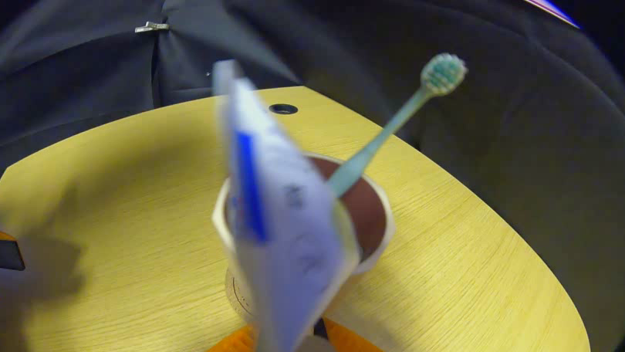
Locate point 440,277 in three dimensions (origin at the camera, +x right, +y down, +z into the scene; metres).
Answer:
(0.120, 0.099, 0.187)

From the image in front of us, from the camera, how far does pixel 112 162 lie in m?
0.260

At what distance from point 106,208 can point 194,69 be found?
648 mm

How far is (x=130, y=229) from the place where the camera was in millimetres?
175

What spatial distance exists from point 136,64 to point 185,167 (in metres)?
0.673

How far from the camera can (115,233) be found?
168 millimetres

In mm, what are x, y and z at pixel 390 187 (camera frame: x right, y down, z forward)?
(92, 13, 280)

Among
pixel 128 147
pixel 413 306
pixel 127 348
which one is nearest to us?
pixel 127 348

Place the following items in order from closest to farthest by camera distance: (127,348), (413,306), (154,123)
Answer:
1. (127,348)
2. (413,306)
3. (154,123)

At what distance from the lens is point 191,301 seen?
0.441 ft

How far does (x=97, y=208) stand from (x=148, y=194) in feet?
0.217

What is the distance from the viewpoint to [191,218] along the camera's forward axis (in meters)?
0.199

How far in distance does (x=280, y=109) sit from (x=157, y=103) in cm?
55.9

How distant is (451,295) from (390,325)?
0.072 metres

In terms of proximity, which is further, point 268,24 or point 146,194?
point 268,24

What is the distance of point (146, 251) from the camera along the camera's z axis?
16.0cm

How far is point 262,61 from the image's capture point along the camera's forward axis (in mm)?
583

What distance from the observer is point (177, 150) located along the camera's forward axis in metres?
0.295

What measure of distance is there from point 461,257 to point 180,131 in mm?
417

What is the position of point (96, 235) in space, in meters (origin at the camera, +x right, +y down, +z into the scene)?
(-0.202, 0.055, 0.160)

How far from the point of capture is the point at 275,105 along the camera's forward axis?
461 mm

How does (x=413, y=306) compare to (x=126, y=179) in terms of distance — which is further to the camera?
(x=126, y=179)

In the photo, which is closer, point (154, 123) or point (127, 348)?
point (127, 348)
